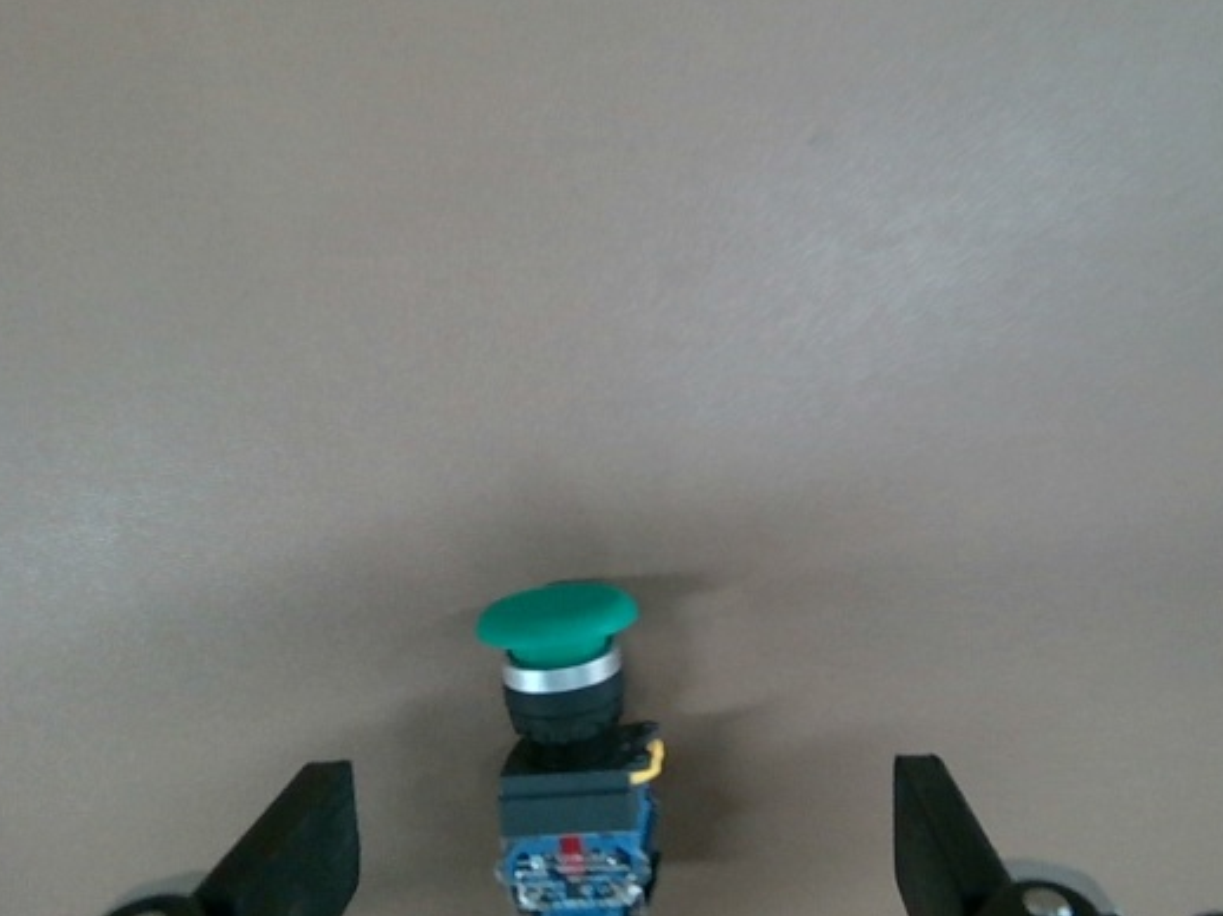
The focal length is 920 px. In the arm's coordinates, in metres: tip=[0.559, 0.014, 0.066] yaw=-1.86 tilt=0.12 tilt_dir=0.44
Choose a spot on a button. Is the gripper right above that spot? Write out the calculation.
Button: at (570, 768)
Going straight down, the gripper lands at: (663, 669)
Error right in the picture ≈ -0.020 m
Error up in the picture ≈ -0.017 m
Picture right, in the arm's axes = (cos(yaw), sin(yaw)) = (cos(-1.86), sin(-1.86)) = (-0.285, -0.958)
Picture up, in the arm's axes = (-sin(yaw), cos(yaw)) = (0.958, -0.285)
Move = error right × picture right + error up × picture up = -0.020 × (-0.285, -0.958) + (-0.017) × (0.958, -0.285) = (-0.011, 0.024) m
Goal = tip + move = (0.559, 0.014) + (-0.011, 0.024) = (0.548, 0.038) m
Length of the move = √((-0.011)² + 0.024²) = 0.026 m
Lined up (within 0.02 m)? 0.026 ≥ 0.02, so no
